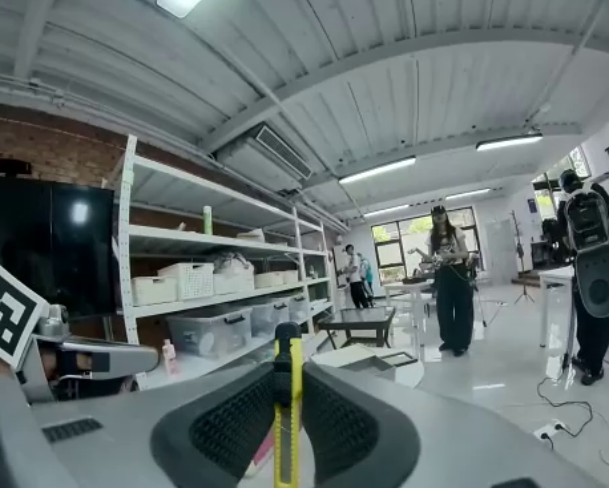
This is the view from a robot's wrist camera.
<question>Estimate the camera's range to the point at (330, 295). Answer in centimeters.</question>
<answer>332.0 centimeters.</answer>
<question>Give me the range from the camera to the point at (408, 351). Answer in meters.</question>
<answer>2.147 meters.</answer>
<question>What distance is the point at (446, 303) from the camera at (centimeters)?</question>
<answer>196.6 centimeters.</answer>
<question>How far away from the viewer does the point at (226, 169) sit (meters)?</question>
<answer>2.417 meters.</answer>
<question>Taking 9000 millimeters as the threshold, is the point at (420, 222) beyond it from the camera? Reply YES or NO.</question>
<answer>NO.</answer>
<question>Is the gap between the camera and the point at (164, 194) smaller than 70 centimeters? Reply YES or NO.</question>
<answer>NO.</answer>
